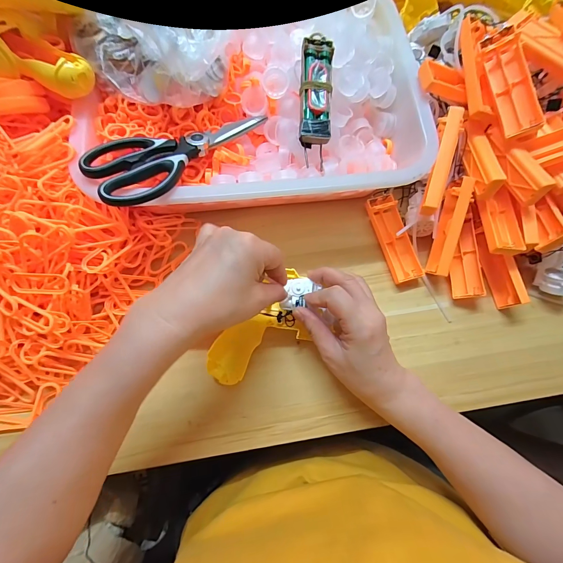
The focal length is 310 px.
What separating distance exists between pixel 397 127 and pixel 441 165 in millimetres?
88

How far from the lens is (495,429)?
848 mm

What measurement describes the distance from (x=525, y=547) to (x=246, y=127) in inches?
18.31

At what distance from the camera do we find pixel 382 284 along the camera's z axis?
374mm

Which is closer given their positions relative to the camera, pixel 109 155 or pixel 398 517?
pixel 398 517

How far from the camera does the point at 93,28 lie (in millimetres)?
316

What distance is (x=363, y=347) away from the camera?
0.906 feet

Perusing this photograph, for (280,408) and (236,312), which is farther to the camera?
(280,408)

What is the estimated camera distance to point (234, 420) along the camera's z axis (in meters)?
0.330

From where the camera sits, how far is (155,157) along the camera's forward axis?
30.8 cm

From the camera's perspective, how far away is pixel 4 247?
0.283 m

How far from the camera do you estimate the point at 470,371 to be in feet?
1.150

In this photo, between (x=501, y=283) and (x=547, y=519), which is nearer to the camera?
(x=547, y=519)

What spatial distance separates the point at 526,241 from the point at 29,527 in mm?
465

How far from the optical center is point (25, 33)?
306mm

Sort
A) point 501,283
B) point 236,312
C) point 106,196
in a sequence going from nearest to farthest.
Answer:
point 236,312 < point 106,196 < point 501,283

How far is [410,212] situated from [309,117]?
0.158 metres

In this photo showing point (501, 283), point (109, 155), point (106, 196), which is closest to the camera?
point (106, 196)

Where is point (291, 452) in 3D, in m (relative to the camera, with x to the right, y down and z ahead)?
(0.013, 0.211, 0.385)

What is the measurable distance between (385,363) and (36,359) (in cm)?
33.9

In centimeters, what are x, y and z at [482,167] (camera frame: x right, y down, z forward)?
(21.1, -12.0, 32.8)

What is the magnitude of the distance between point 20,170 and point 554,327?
23.28 inches

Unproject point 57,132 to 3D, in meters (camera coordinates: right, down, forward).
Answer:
(-0.216, -0.144, 0.301)
